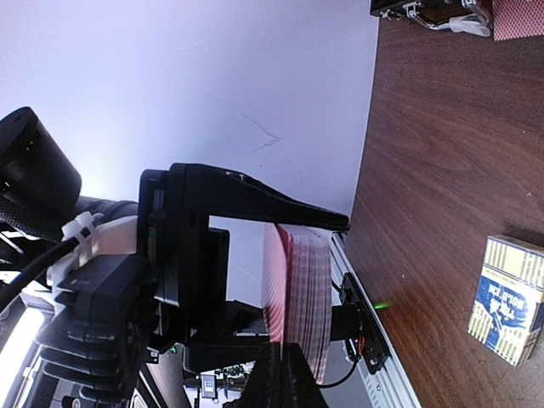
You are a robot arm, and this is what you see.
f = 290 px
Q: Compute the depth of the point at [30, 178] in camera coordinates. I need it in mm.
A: 109 mm.
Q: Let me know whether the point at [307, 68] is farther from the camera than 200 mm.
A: Yes.
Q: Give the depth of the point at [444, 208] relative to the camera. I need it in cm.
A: 27.7 cm.
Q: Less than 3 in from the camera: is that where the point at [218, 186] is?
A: No.
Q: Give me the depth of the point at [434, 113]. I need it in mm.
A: 285 mm.
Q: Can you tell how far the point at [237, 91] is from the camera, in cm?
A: 47.1 cm.
